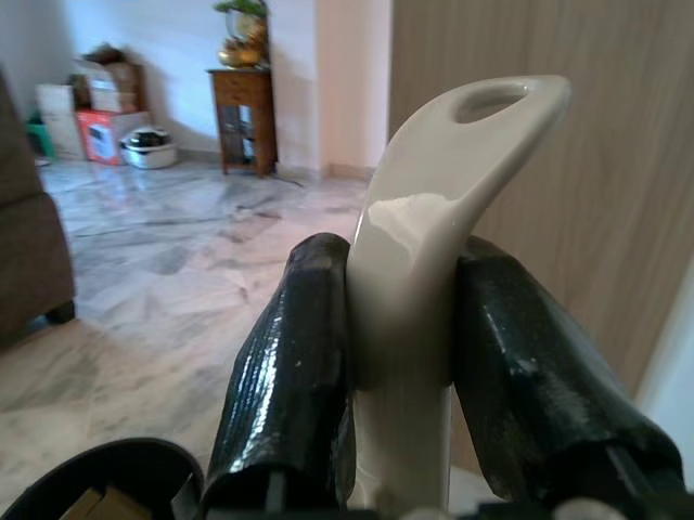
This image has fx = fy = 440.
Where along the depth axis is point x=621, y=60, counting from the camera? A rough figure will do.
55 cm
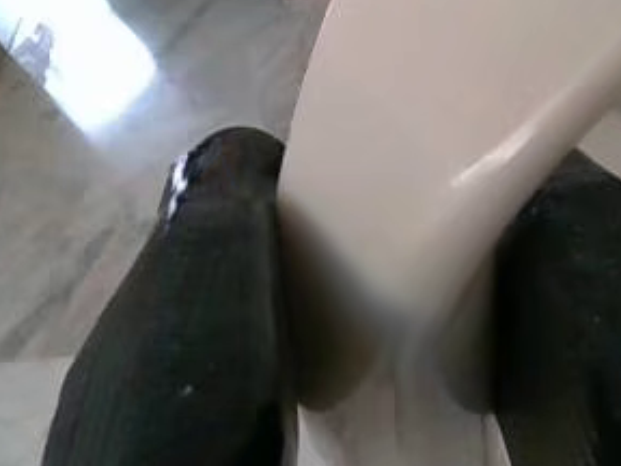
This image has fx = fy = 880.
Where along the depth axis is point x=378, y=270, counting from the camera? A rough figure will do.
7 cm
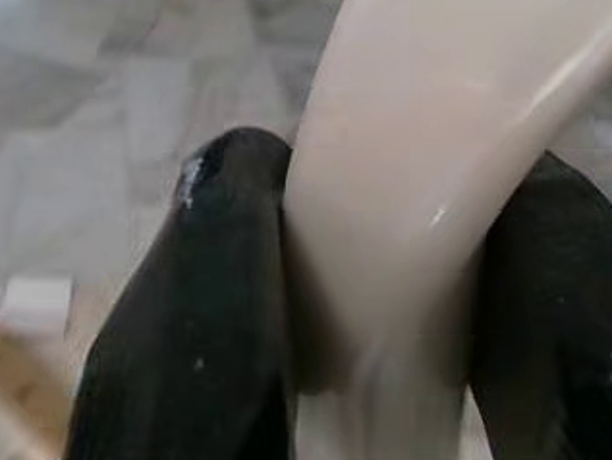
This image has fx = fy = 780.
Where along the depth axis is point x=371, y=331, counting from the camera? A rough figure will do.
7 cm
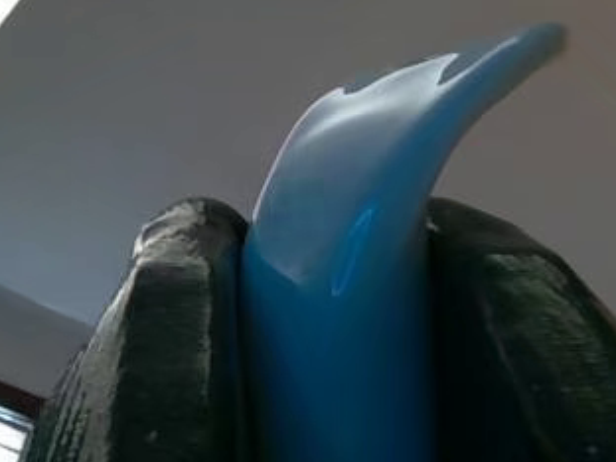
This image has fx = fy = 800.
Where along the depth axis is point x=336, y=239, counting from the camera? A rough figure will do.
8 cm
